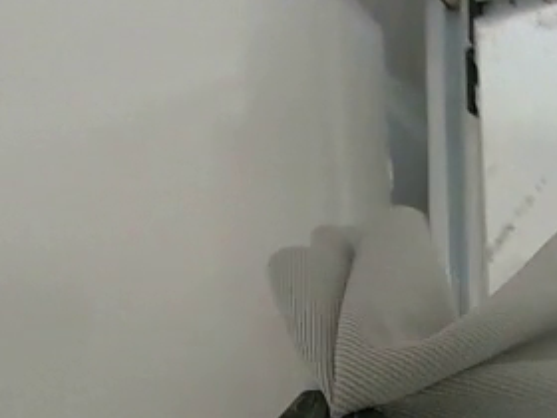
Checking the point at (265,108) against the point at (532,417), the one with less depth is the point at (532,417).
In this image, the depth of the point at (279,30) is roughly 328 millimeters.
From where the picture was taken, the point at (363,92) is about 379 millimeters away.
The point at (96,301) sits 228 millimeters from the camera.
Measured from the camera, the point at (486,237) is 304 millimeters away.
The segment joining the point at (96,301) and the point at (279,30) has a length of 149 millimeters.
